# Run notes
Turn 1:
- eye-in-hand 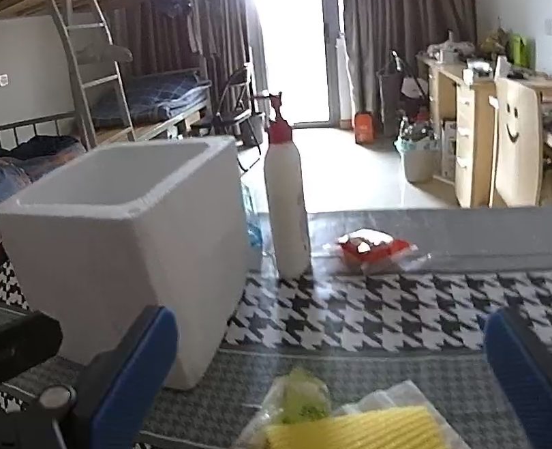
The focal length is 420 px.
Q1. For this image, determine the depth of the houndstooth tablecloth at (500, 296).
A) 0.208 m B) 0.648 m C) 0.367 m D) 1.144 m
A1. C)

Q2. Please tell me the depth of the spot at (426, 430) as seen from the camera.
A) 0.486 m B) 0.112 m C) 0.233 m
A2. C)

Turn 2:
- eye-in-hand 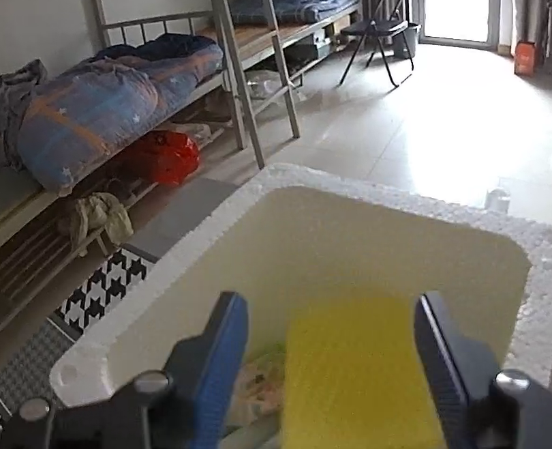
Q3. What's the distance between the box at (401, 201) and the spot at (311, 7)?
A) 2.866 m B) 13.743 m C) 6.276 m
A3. A)

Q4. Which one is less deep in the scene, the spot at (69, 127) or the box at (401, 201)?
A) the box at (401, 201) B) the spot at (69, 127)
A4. A)

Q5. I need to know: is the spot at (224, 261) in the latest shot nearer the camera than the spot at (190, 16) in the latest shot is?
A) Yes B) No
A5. A)

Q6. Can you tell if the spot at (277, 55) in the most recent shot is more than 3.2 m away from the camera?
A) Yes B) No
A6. B)

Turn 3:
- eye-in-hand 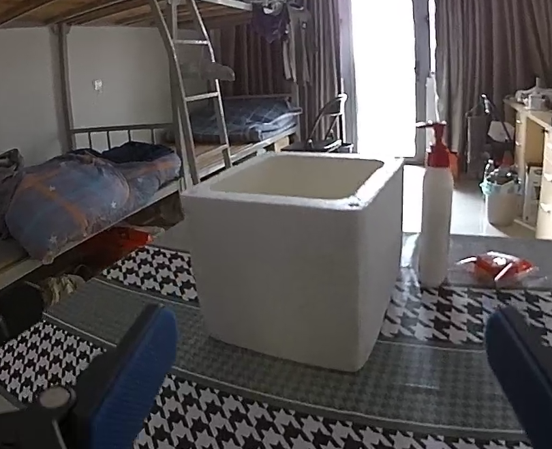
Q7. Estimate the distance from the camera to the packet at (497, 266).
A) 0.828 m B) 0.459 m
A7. B)

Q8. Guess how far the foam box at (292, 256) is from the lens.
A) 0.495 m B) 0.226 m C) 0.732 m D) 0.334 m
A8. D)

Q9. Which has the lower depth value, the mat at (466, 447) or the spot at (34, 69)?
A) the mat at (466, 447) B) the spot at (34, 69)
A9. A)

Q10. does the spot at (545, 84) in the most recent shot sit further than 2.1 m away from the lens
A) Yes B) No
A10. A)

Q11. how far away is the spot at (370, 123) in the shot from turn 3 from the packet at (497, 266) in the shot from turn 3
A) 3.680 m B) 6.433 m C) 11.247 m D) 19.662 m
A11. A)

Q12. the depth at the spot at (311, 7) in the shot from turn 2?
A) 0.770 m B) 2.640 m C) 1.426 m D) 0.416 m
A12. B)

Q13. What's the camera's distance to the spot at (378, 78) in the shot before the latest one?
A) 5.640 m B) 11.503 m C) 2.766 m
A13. C)

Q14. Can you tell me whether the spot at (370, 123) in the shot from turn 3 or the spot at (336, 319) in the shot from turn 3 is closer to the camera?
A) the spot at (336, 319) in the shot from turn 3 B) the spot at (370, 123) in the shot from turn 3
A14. A)

